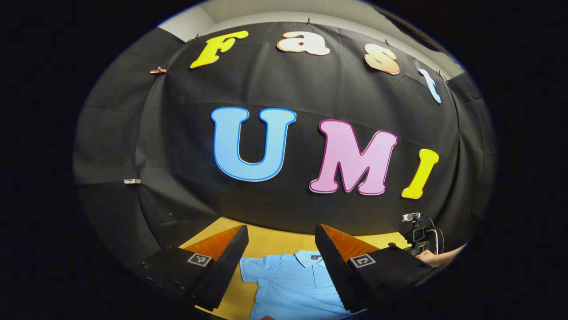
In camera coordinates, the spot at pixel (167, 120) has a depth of 0.540 meters.
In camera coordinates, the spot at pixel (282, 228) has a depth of 0.647 meters.
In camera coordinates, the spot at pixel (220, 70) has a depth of 0.473 meters.
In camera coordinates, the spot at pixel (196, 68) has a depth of 0.480 meters.
